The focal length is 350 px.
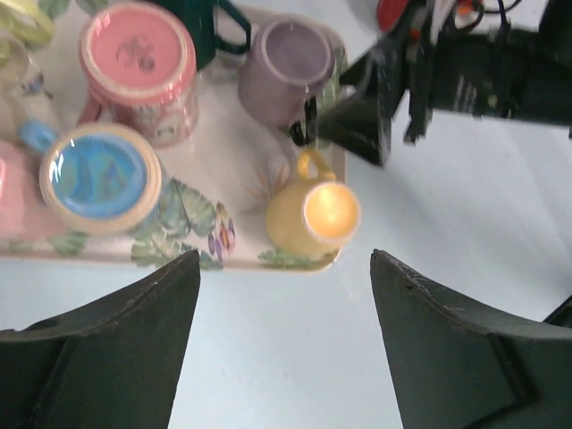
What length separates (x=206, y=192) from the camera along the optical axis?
0.382m

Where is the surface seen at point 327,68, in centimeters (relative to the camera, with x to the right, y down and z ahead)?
(3.7, -14.5, 33.9)

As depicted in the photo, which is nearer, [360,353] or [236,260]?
[236,260]

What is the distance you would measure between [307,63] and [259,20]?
0.426 feet

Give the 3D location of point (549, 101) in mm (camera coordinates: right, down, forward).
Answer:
(168, -75, 223)

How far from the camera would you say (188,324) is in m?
0.132

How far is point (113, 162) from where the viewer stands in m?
0.254

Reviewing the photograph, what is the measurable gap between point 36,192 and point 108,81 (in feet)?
0.330

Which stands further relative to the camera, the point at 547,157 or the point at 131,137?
the point at 547,157

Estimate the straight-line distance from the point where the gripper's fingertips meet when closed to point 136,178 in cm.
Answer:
16.1

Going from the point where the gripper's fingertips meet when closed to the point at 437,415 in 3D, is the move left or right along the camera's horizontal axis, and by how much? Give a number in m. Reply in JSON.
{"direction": "right", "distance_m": 0.038}

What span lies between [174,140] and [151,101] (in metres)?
0.097

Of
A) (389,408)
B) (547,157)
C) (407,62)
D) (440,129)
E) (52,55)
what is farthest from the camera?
(547,157)

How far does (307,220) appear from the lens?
0.985 feet

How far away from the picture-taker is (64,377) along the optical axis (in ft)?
0.199

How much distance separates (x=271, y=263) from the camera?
1.282 ft

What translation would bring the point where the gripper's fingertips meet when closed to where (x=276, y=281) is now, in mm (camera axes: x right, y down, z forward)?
(-12, 56, 245)

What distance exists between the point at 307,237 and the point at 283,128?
16.5 cm

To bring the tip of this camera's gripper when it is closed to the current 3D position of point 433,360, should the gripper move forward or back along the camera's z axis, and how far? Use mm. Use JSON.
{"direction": "back", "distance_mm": 64}

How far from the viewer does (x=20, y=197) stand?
0.832 ft

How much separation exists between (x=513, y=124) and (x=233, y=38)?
408 mm

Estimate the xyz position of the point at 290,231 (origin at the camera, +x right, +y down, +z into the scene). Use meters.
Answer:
(0.002, 0.014, 0.320)

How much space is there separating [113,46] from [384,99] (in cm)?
20.6

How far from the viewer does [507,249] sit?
0.474 metres

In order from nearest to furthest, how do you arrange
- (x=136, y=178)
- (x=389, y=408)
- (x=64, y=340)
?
(x=64, y=340)
(x=136, y=178)
(x=389, y=408)

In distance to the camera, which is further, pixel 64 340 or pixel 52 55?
pixel 52 55

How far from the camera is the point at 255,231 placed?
1.282 ft
